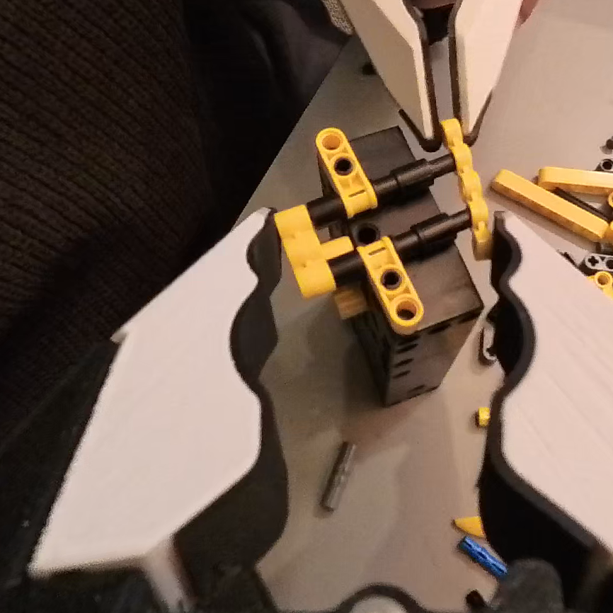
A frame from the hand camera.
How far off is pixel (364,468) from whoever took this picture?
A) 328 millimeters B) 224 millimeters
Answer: B
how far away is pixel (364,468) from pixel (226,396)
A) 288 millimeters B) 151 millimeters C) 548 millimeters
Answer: B
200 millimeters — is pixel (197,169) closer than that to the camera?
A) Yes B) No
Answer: B
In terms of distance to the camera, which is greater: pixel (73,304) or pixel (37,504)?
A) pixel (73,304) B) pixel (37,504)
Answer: A
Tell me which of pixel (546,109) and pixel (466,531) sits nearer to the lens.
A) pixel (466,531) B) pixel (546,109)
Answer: A
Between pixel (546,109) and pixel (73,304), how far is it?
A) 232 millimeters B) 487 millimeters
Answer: A
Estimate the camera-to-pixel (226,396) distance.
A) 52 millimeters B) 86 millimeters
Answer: B
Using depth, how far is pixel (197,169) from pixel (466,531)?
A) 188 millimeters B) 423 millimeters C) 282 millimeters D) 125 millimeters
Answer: A
